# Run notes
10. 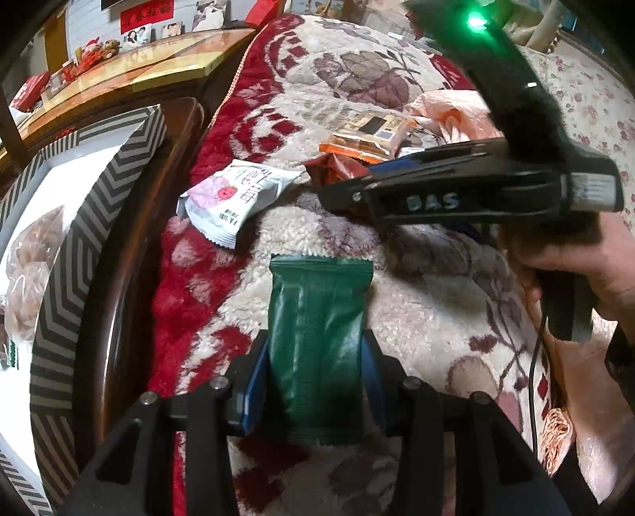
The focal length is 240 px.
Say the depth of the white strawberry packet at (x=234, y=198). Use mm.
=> It's about 136 mm away.
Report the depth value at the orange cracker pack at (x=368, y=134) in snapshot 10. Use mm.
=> Around 188 mm.
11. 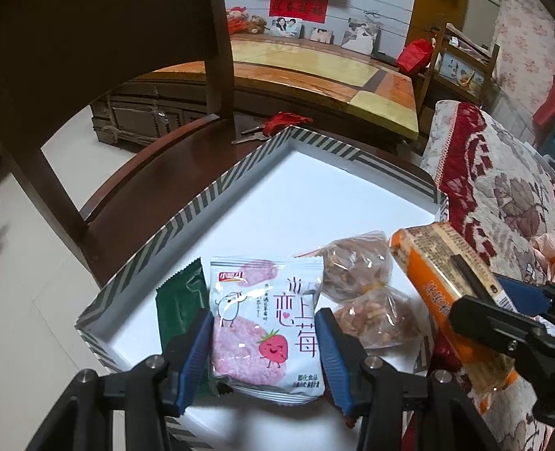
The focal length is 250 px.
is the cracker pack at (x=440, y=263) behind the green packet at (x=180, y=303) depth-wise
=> no
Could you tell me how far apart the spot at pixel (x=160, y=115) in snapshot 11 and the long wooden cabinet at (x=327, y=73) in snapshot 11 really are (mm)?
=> Roughly 589 mm in a straight line.
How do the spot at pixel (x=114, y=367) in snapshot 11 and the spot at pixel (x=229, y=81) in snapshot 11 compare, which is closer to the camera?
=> The spot at pixel (x=114, y=367) in snapshot 11 is closest.
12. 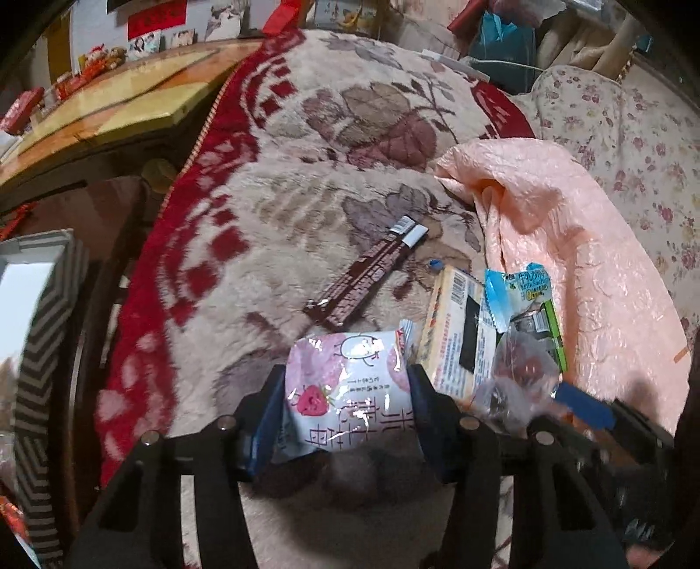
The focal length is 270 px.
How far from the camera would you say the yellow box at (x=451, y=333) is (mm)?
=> Roughly 160 mm from the viewpoint.
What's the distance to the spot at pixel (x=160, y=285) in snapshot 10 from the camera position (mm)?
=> The camera is 135 mm from the spot at pixel (x=160, y=285) in snapshot 10.
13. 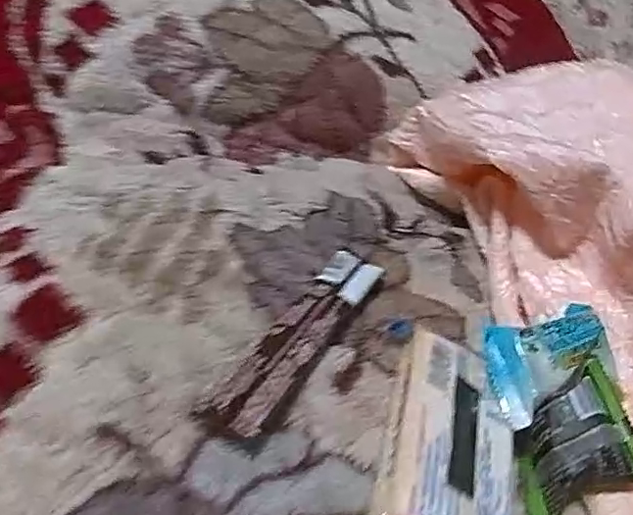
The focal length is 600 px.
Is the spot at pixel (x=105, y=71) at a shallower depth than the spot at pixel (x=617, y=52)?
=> yes
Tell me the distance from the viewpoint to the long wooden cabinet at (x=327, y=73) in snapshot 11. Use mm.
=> I'd say 625 mm.
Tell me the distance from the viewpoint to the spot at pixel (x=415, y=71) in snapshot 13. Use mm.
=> Looks like 424 mm.
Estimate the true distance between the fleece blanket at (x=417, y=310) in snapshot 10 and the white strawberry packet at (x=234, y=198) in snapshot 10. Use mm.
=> My estimate is 133 mm.
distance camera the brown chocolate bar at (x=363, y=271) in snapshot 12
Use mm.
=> About 180 mm.
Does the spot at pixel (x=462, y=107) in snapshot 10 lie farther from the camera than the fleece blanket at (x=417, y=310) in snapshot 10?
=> yes
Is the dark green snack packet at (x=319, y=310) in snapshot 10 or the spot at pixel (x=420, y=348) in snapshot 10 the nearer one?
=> The nearer one is the dark green snack packet at (x=319, y=310) in snapshot 10.
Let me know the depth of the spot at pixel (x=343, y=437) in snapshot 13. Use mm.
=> About 235 mm from the camera.
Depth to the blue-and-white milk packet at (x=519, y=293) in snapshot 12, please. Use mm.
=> Close to 174 mm.
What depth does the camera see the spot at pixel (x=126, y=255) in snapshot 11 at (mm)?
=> Maybe 208 mm.
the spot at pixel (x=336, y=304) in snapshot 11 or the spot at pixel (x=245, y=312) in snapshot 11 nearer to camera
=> It looks like the spot at pixel (x=245, y=312) in snapshot 11 is nearer.
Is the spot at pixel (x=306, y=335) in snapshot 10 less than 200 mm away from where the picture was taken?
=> yes
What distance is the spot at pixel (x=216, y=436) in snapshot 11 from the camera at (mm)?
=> The camera is 113 mm from the spot at pixel (x=216, y=436) in snapshot 11.
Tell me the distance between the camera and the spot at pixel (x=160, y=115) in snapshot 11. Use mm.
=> It's roughly 772 mm from the lens.
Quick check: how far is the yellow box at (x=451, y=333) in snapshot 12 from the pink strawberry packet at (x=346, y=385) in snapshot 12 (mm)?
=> ~88 mm
